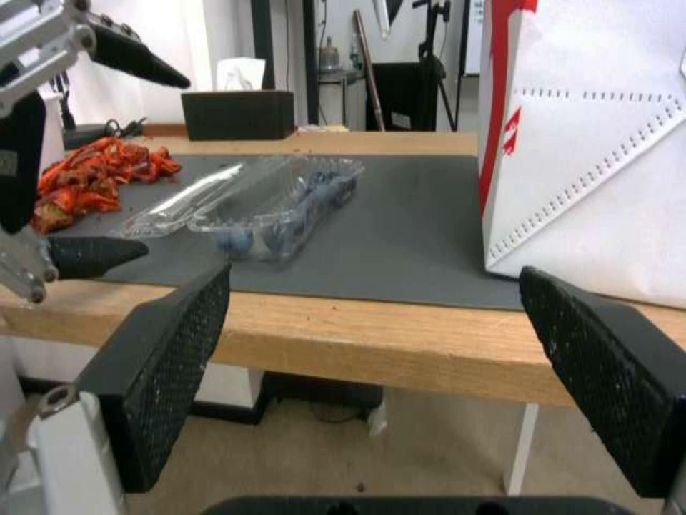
estimated depth of pixel [326, 268] (mm): 280
camera range gap pixel [401, 99] over pixel [291, 119] (mm): 1690
camera-to-pixel [652, 373] distance (mm): 71
pixel [546, 322]–pixel [131, 405] distance (mm): 110
pixel [131, 405] z distance from camera (mm): 66
distant one of pixel [546, 322], pixel [617, 176]: pixel [617, 176]
3D distance between pixel [326, 268] and pixel [617, 176] (mm): 200
